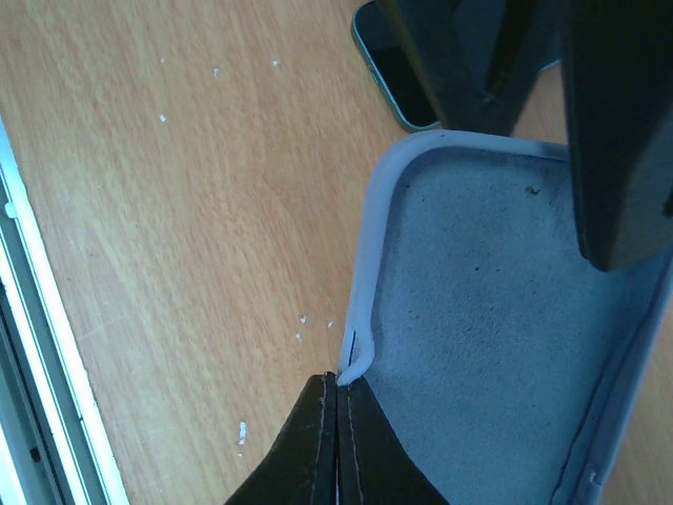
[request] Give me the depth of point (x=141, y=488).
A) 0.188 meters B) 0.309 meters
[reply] A
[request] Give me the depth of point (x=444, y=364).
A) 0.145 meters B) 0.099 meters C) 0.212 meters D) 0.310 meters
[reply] B
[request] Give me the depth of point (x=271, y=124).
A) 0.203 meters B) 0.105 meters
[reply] A
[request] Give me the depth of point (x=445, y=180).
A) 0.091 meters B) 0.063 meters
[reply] A
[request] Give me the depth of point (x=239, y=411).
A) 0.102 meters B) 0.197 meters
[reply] B
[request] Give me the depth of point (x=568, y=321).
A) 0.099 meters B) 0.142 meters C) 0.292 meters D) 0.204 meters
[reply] A
